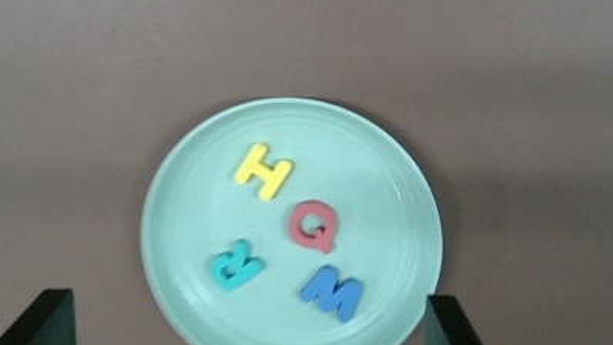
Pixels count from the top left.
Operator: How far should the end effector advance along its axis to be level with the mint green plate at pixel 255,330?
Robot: 25.1 centimeters
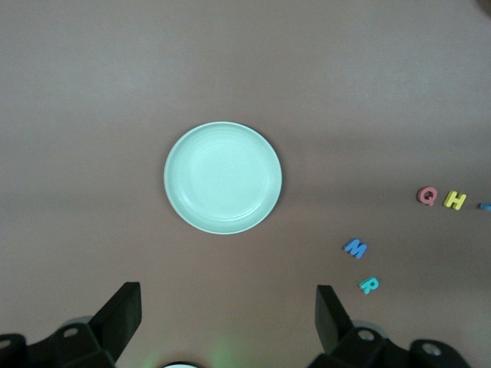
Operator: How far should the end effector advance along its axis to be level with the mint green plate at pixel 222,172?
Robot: 37.0 centimeters
